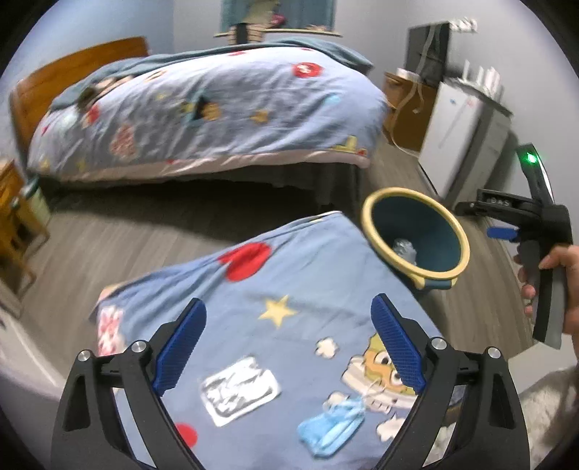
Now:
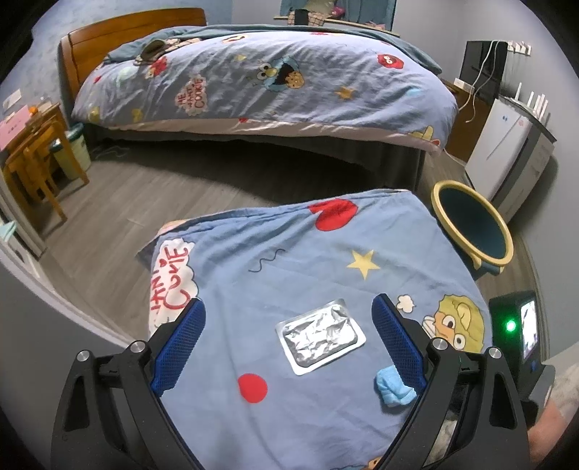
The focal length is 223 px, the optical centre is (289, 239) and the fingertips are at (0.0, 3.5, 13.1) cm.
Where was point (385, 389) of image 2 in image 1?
[308, 441]
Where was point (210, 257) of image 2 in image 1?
[136, 322]
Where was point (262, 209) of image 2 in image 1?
[178, 267]
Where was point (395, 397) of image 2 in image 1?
[318, 448]
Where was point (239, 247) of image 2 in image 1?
[159, 310]
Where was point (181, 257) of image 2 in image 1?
[116, 323]
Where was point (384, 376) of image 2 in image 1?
[307, 428]
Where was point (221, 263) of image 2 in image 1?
[146, 326]
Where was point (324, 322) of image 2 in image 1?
[235, 379]
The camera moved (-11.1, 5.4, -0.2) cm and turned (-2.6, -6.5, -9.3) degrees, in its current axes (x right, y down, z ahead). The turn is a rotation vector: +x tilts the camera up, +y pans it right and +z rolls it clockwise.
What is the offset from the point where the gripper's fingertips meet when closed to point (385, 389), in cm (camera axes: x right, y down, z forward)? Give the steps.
Same point in image 1: (308, 441)
Lens distortion: too large to triangulate
Estimated depth ≈ 19.7 cm
Right of the camera ≈ 11.1 cm
Down from the camera ≈ 17.5 cm
From the fingertips = (right, down, depth) - fingertips = (11.1, 17.5, 19.7) - (0.0, 3.5, 13.1) = (11.1, 14.0, 6.6) cm
Between the fingers? no
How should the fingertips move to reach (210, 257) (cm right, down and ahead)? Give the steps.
Same point in image 1: (136, 322)
Lens distortion: too large to triangulate
Estimated depth ≈ 30.0 cm
Right of the camera ≈ -11.1 cm
Down from the camera ≈ 2.6 cm
From the fingertips = (right, down, depth) - fingertips = (-11.1, 2.6, 30.0) - (0.0, 3.5, 13.1) = (-11.1, -0.9, 16.9) cm
Between the fingers? no
